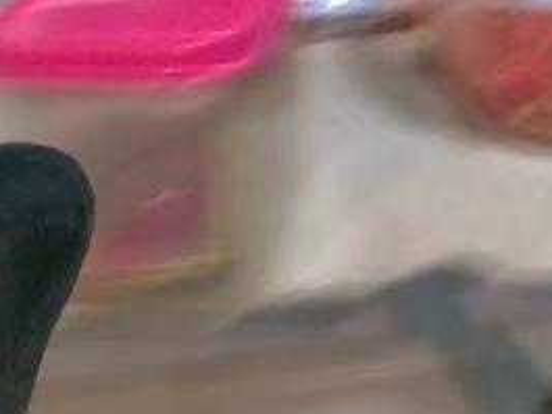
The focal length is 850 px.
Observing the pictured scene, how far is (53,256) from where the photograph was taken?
0.298 feet

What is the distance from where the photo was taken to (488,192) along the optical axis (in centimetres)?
26.9

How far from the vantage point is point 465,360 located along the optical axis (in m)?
0.311

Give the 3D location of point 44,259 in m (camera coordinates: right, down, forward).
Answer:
(-0.024, 0.005, 0.088)

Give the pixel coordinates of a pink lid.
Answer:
[144,15]

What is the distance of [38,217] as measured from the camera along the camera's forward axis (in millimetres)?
87

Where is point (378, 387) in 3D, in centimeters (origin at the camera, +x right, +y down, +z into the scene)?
(3.6, 6.4, 31.3)

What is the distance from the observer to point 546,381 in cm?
32.0

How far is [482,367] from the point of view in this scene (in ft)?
1.029

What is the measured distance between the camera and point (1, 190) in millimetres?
84

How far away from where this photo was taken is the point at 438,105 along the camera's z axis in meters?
0.308
